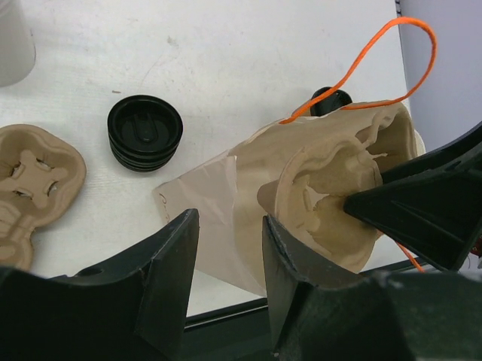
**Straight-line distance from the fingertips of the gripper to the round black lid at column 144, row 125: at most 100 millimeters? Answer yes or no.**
No.

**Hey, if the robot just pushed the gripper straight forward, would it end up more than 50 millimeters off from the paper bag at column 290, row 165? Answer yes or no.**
No.

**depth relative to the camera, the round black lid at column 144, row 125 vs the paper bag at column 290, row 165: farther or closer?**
Farther.

